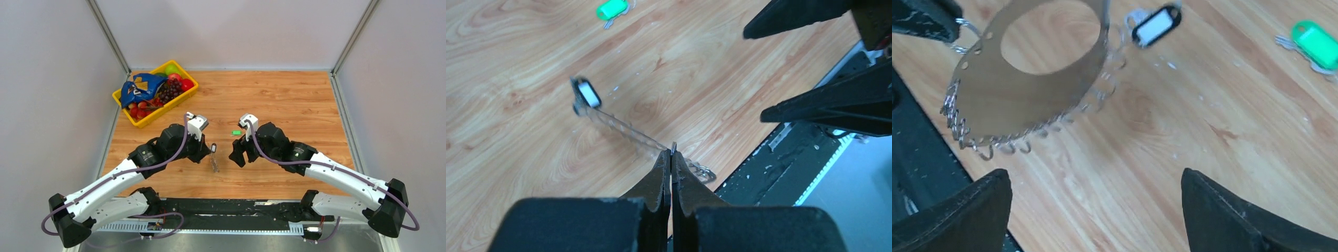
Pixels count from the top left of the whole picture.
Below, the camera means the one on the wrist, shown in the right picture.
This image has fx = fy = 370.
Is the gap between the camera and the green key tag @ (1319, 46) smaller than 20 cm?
No.
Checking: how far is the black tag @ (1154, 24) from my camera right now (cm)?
About 33.0 cm.
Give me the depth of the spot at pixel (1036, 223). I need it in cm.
Depth: 33.0 cm.
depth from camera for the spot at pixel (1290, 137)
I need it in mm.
The depth is 297 mm.
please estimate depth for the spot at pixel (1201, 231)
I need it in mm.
I'd say 121 mm.
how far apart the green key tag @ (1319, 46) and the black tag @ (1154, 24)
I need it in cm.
approx 13.3 cm
